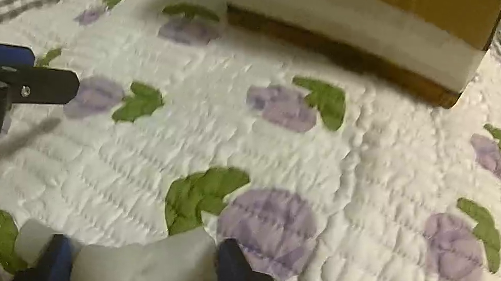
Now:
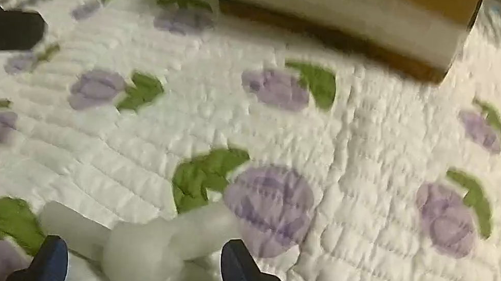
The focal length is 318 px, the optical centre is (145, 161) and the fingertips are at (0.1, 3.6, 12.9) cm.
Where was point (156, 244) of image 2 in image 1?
[139, 270]
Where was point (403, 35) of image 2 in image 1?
[417, 54]
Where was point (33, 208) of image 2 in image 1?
[16, 221]
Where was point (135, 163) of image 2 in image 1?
[127, 179]
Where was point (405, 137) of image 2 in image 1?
[416, 163]
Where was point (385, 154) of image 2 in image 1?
[394, 180]
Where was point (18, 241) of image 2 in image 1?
out of view
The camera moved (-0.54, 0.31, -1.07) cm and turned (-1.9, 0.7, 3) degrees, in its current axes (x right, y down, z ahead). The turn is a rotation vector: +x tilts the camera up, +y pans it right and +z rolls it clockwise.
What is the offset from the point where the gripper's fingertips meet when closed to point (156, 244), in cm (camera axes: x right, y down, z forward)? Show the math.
Match in image 1: (139, 270)
Lens distortion: small
Corrected for the turn = (139, 270) rotated by (1.9, -0.7, -3) degrees = (141, 259)
Disparity in x = 141 - 156 = -15 px
Pixels from centre = 141 - 145 = -4 px
Depth = (focal length × move right - pixels from centre × move ahead) / disparity = (318 × (-0.54) - (-4) × (-1.07)) / (-15) = (-171.72 - 4.28) / (-15) = -176 / (-15) = 11.7 cm
Right of the camera = (x - centre x) × depth / focal length = (156 - 145) × 11.7 / 318 = 0.4 cm
Down from the camera = (y - centre y) × depth / focal length = (244 - 161) × 11.7 / 318 = 3.1 cm
Offset = (right, down, depth) - fingertips = (0.4, 3.1, 11.7) - (0.1, 3.6, 12.9) = (0.3, -0.5, -1.2) cm
Would the fingertips close on that exact spot? yes
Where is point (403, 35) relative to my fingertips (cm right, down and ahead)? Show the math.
Match in image 1: (417, 54)
Lens distortion: too large to triangulate
Depth ≈ 15.8 cm
Right of the camera ≈ 18.7 cm
Down from the camera ≈ -9.1 cm
Offset = (right, down, depth) - fingertips = (18.7, -9.1, 15.8) - (0.1, 3.6, 12.9) = (18.6, -12.7, 2.9) cm
Would the fingertips close on that exact spot? no
